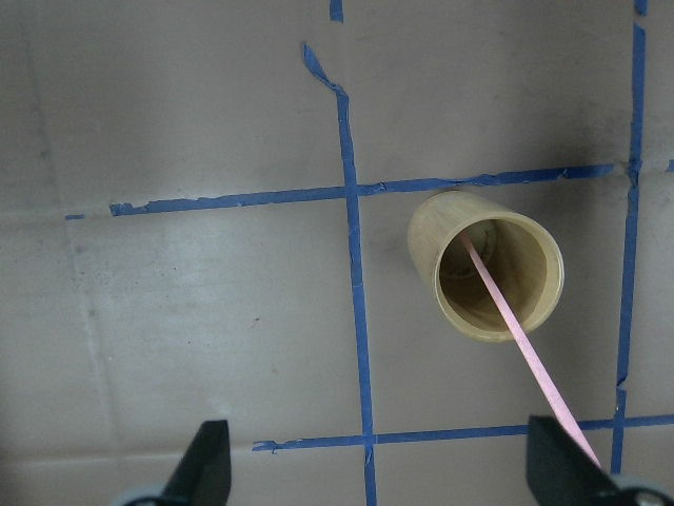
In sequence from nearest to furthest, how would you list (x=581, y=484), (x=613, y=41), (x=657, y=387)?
(x=581, y=484) < (x=613, y=41) < (x=657, y=387)

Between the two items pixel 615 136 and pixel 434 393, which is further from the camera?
pixel 434 393

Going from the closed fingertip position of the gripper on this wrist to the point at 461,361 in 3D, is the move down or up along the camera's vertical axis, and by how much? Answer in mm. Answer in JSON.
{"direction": "down", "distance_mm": 42}

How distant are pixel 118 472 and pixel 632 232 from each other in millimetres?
530

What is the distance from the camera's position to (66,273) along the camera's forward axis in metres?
0.43

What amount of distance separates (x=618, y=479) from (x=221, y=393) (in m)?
0.39

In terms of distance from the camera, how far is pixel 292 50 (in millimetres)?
387

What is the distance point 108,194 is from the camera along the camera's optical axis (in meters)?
0.42

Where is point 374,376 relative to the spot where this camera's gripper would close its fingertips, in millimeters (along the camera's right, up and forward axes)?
(18, -58, 292)

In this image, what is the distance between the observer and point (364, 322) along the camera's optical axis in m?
0.44

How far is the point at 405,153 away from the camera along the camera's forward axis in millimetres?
404

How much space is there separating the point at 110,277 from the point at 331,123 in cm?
23.9

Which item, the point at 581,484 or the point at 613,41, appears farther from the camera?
the point at 613,41

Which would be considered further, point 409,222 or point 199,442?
point 409,222

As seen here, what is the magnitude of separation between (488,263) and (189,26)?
0.31 metres

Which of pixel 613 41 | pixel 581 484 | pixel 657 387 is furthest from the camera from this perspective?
pixel 657 387

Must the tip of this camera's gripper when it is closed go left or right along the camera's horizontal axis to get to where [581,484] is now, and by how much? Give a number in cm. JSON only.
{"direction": "right", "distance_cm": 4.5}

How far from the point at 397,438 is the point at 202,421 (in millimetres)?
187

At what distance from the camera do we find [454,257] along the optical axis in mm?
414

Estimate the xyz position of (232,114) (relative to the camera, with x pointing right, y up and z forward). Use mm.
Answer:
(-91, 111, 400)

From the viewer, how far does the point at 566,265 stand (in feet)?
1.39

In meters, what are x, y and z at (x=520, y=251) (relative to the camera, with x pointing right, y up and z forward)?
(0.127, -0.001, 0.350)

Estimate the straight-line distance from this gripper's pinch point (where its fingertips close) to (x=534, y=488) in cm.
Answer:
4.9

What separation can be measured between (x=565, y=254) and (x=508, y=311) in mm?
144

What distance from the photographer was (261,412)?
1.515ft

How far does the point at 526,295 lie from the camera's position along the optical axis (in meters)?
0.33

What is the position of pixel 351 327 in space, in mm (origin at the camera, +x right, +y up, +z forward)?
(7, -70, 440)
